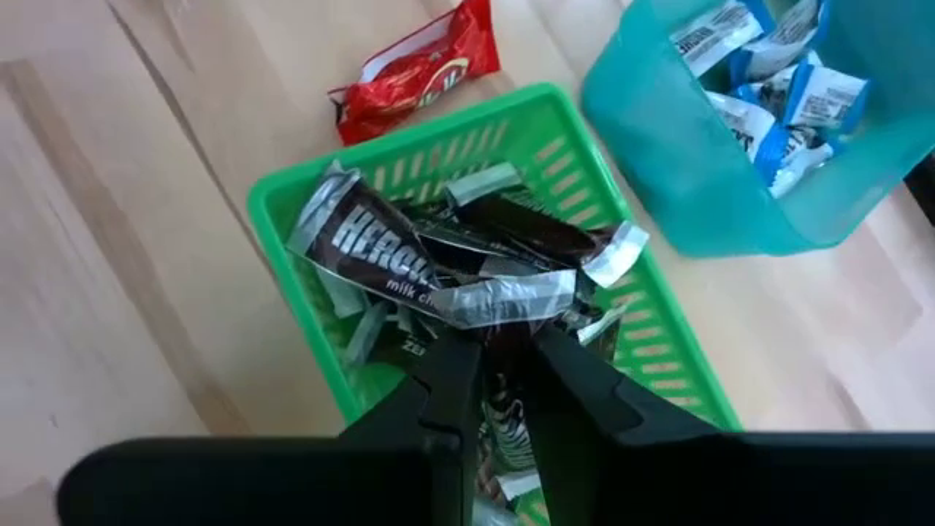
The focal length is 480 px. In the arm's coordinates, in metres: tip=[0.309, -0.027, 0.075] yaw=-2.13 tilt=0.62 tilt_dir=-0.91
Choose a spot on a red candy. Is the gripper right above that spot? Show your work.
Red candy: pixel (446, 53)
Going straight down, the gripper lands at: (439, 353)
Gap right in the image: about -0.004 m
Gap up in the image: about 0.121 m
Image right, in the arm's axes = (cos(yaw), sin(yaw)) = (cos(-2.13), sin(-2.13)) = (-0.531, -0.848)
Image up, in the arm's axes = (-sin(yaw), cos(yaw)) = (0.848, -0.531)
Move = gap right * image right + gap up * image up = -0.004 * (-0.531, -0.848) + 0.121 * (0.848, -0.531) = (0.105, -0.061) m
New position = tip + move = (0.309, -0.027) + (0.105, -0.061) = (0.414, -0.088) m
Distance to move = sqrt(0.105^2 + (-0.061)^2) = 0.121 m
Lined up (within 0.02 m)? 0.121 >= 0.02, so no
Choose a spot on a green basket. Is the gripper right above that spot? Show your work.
Green basket: pixel (520, 129)
Going straight down, the gripper lands at: (439, 353)
Gap right in the image: about 0.021 m
Gap up in the image: about 0.081 m
Image right, in the arm's axes = (cos(yaw), sin(yaw)) = (cos(-2.13), sin(-2.13)) = (-0.531, -0.848)
Image up, in the arm's axes = (-sin(yaw), cos(yaw)) = (0.848, -0.531)
Move = gap right * image right + gap up * image up = 0.021 * (-0.531, -0.848) + 0.081 * (0.848, -0.531) = (0.058, -0.061) m
New position = tip + move = (0.309, -0.027) + (0.058, -0.061) = (0.367, -0.088) m
Distance to move = sqrt(0.058^2 + (-0.061)^2) = 0.084 m
Lined up (within 0.02 m)? 0.084 >= 0.02, so no
